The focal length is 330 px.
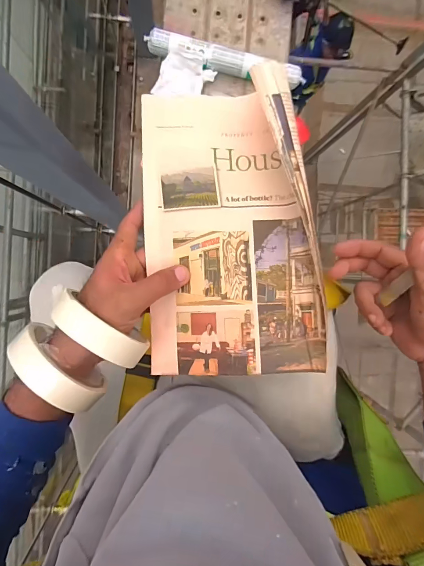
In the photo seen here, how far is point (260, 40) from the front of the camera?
770 millimetres

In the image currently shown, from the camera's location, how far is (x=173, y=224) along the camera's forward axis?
32.1 cm

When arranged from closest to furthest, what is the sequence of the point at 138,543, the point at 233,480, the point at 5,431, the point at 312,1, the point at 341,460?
the point at 138,543
the point at 233,480
the point at 5,431
the point at 341,460
the point at 312,1

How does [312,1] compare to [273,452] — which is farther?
[312,1]

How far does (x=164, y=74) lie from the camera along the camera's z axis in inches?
28.91

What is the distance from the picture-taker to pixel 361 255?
0.348 m

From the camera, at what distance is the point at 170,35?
0.717 meters

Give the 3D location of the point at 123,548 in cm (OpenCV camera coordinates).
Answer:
(-4.4, 13.1, 16.3)

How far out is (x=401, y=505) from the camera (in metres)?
0.232

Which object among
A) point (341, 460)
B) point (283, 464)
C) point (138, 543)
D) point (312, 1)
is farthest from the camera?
point (312, 1)

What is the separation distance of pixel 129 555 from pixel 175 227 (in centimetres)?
24.5

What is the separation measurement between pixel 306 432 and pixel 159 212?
27.3 cm

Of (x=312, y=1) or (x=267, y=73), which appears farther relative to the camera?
(x=312, y=1)

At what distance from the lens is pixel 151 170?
12.85 inches

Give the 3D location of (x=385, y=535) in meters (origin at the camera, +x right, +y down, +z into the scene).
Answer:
(0.112, 0.162, 0.213)

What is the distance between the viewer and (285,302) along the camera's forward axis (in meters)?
0.323

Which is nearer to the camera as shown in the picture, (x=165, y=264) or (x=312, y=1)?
(x=165, y=264)

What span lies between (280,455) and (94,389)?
0.560ft

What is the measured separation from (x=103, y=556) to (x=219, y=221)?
0.261 metres

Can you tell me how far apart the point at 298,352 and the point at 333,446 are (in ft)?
0.580

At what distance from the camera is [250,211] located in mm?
329

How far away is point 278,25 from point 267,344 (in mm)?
808

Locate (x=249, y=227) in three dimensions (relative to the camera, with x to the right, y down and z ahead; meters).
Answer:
(0.037, -0.054, 0.327)
